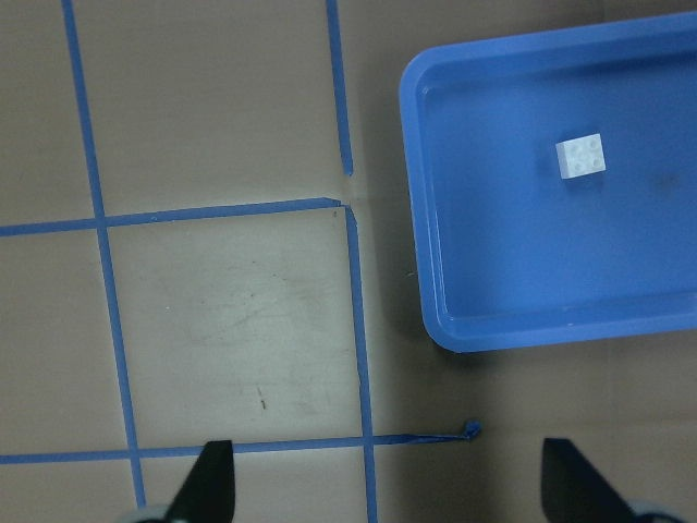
Q: What distance is the spot at pixel (448, 497) from the camera at? Report lengths in mm. Just the number.
A: 491
Q: what is distance of the spot at pixel (290, 57) to the camera
Report lengths in mm. Just the number.
A: 438
Q: How far from the camera would you say the spot at pixel (637, 122) is? Report lengths in mm. Just the number.
A: 428
Q: Determine whether the spot at pixel (671, 168) or the spot at pixel (200, 474) is closer to the camera.
A: spot at pixel (200, 474)
Q: In this picture, how far from the camera is the spot at pixel (218, 258)? Report lengths in mm. Just the number.
A: 470
Q: Can you measure the spot at pixel (218, 258) to the spot at pixel (671, 168)? Report lengths in mm. Just the number.
A: 404
Q: Say how far the spot at pixel (476, 268) is from the spot at pixel (200, 474). Report lengths in mm. Just the number.
A: 369
Q: I'd like to know the distance between the spot at pixel (290, 57) and the spot at pixel (637, 122). Report lengths in mm. Just the number.
A: 300
